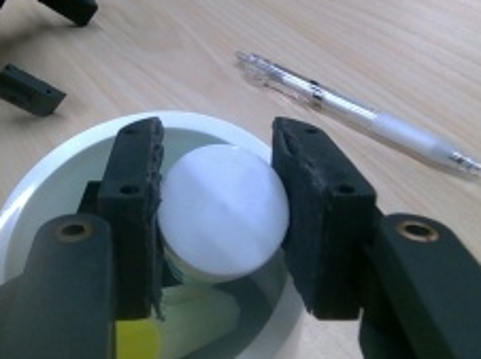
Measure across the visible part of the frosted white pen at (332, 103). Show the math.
Real span ≈ 14.0 cm
Edge pixels: (241, 62), (480, 169)
Apparent span = √((480 - 241)² + (169 - 62)²) = 262 px
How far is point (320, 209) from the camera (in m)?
0.077
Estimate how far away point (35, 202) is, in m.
0.137
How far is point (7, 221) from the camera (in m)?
0.130
